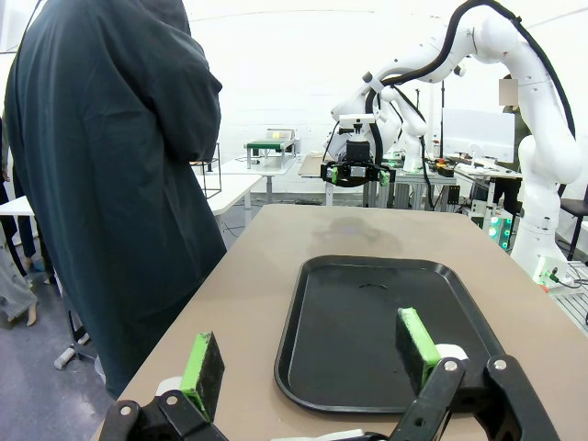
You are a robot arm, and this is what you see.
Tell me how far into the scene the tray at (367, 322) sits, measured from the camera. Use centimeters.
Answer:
The camera is 41.9 cm from the tray at (367, 322).
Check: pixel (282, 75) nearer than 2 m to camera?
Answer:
nope
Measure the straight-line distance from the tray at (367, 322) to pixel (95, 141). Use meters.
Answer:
About 0.426 m, straight-line.
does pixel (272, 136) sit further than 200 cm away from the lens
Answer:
yep
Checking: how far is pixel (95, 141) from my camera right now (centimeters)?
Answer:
That's 36.1 cm.
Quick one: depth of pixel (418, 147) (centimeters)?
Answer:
The camera is 227.0 cm from pixel (418, 147).
